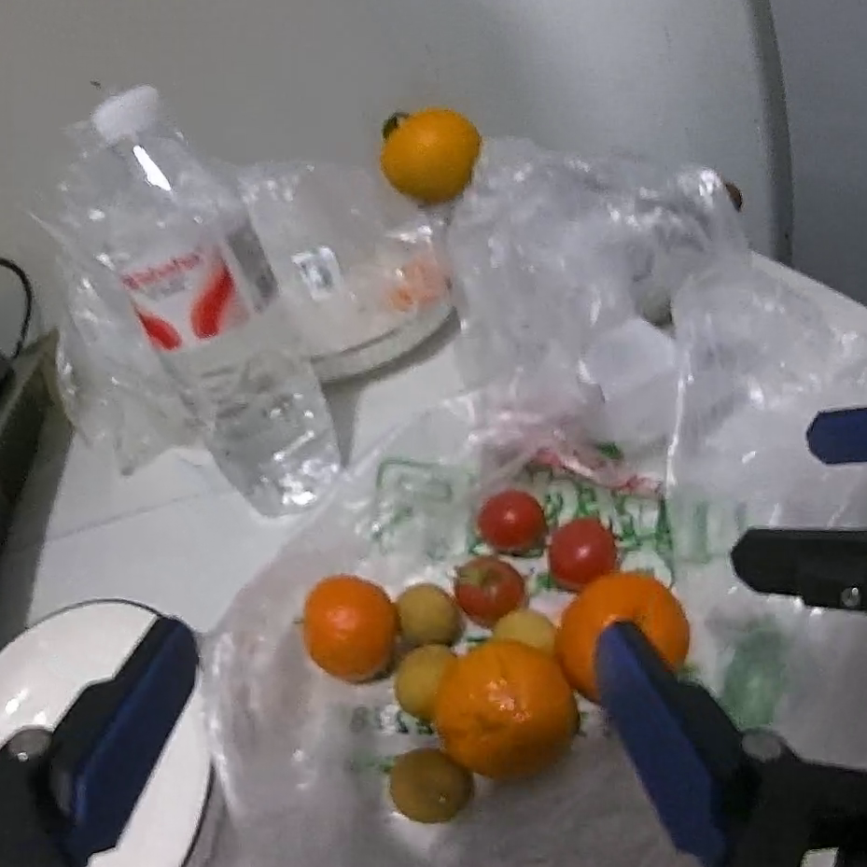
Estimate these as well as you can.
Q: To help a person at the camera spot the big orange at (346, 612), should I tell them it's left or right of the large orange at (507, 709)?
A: left
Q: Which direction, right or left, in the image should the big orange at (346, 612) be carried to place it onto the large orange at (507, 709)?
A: right
